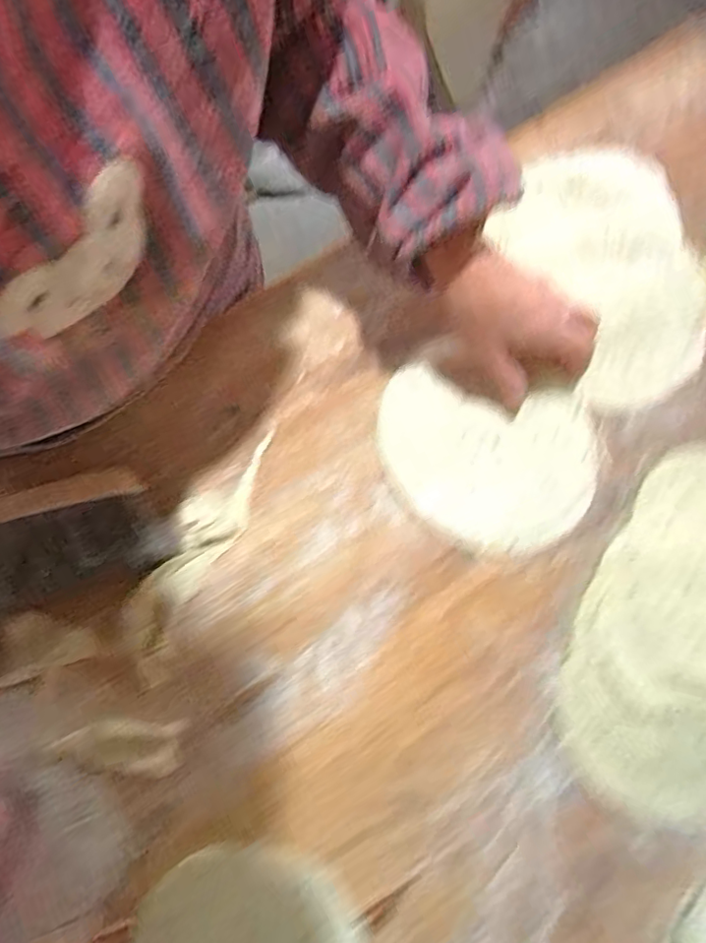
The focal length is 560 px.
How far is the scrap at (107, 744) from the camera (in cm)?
38.3
